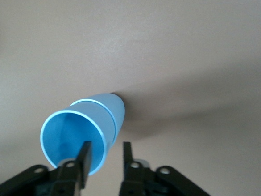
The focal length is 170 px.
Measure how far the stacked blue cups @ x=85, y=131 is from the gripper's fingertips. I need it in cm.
8

